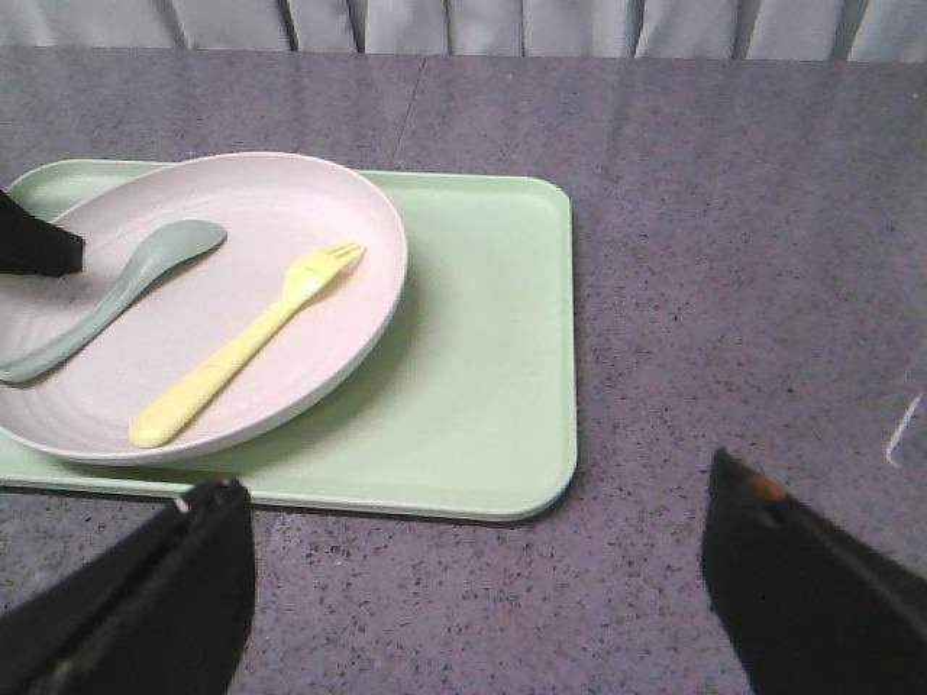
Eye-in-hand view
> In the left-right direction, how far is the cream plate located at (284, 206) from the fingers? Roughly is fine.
0.12 meters left
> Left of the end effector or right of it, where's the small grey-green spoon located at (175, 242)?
left
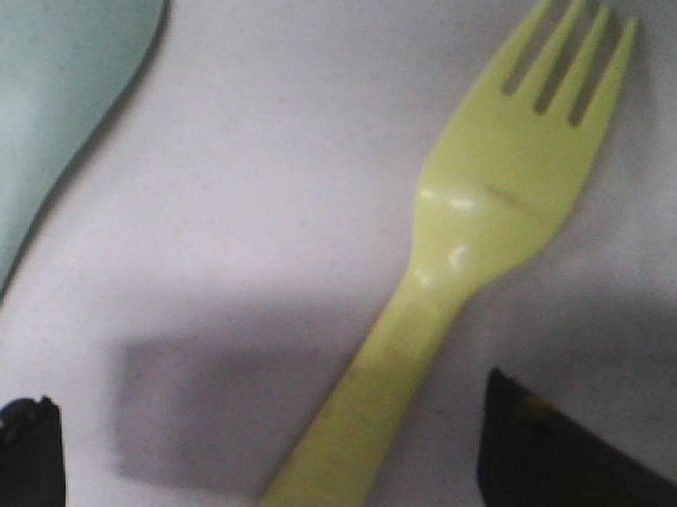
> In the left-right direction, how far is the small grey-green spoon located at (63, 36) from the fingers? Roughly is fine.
0.04 meters left
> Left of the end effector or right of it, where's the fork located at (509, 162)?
right
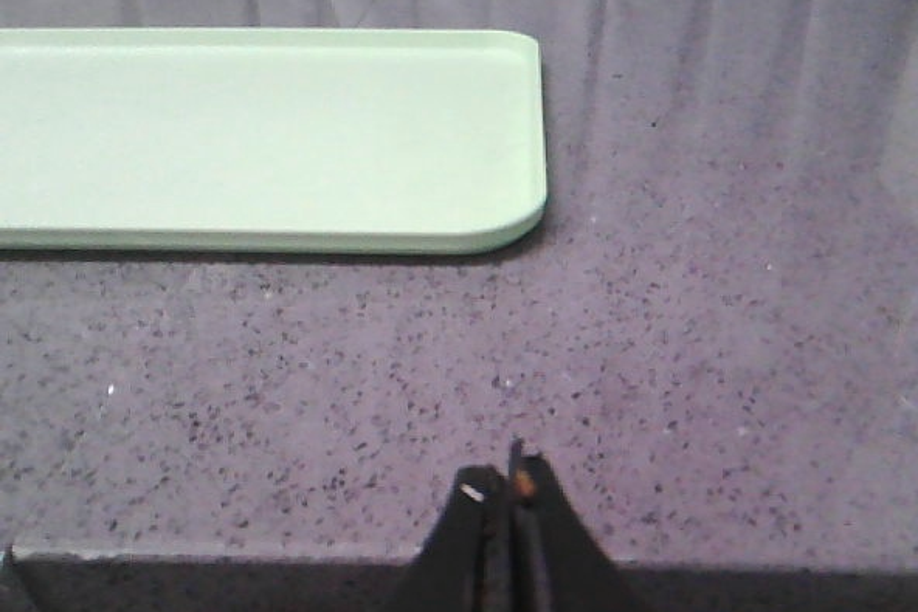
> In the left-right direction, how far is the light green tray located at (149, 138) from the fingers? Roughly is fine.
0.17 meters left
